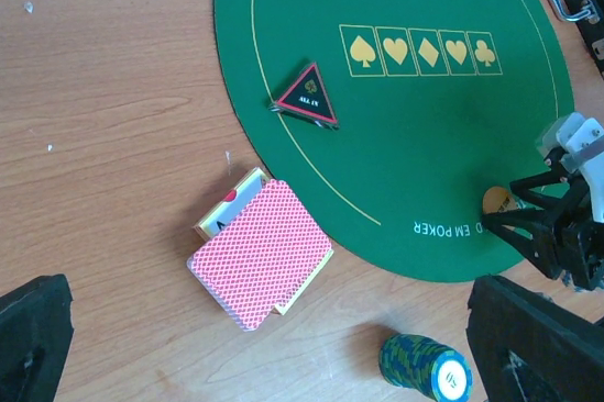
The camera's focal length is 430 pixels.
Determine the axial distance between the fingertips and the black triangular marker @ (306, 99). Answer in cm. 28.6 cm from the fingertips.
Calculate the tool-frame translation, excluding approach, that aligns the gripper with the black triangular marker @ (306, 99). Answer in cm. Shift 3.2 cm right and 4.7 cm down.
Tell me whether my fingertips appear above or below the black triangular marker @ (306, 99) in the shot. The fingertips appear below the black triangular marker @ (306, 99) in the shot.
